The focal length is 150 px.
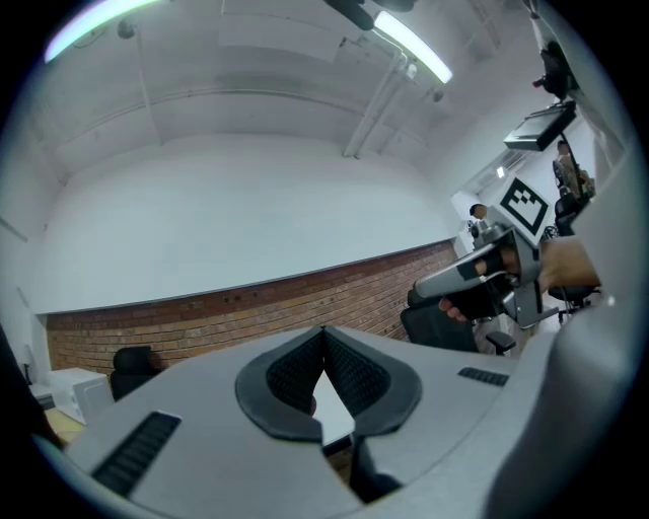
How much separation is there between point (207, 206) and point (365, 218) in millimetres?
1353

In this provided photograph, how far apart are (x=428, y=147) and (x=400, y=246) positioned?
106.42 inches

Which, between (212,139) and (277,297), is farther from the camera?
(212,139)

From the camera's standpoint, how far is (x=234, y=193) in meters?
1.030

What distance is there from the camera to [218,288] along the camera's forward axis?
78.1 cm

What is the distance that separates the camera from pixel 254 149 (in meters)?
1.268

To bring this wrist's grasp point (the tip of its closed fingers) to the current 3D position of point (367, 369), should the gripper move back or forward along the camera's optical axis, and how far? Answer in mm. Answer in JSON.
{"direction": "back", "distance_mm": 45}

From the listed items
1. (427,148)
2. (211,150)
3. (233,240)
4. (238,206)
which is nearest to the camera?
(233,240)

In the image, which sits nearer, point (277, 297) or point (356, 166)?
point (277, 297)

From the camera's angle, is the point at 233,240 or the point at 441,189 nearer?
the point at 233,240

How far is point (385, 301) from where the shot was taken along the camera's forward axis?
1334mm

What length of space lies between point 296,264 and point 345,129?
1.985 metres

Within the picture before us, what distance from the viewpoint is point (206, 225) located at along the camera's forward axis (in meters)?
0.869

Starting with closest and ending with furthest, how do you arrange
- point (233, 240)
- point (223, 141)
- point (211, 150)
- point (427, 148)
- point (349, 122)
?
point (233, 240) < point (211, 150) < point (223, 141) < point (349, 122) < point (427, 148)

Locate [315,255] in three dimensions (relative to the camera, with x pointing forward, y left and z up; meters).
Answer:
(1.093, 0.050, 0.006)

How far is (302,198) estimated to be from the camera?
1.250 metres

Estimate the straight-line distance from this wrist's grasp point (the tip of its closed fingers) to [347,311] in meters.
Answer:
1.136

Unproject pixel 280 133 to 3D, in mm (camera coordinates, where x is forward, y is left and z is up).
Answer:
(1507, 508, 1486)

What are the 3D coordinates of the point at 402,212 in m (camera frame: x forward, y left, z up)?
(1.761, -0.998, 0.562)

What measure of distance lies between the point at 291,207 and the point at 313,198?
0.242 m

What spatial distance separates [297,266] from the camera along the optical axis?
3.323 ft

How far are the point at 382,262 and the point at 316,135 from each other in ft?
5.889

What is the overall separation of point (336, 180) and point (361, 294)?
3.811 feet

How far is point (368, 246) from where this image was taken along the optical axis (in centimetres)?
131.6

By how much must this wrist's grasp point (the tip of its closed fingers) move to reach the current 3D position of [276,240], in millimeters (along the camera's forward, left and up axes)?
(913, 327, 164)

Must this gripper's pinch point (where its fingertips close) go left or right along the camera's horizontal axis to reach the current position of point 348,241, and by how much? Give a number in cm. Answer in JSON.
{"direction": "right", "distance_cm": 20.3}

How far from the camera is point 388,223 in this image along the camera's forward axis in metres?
1.559
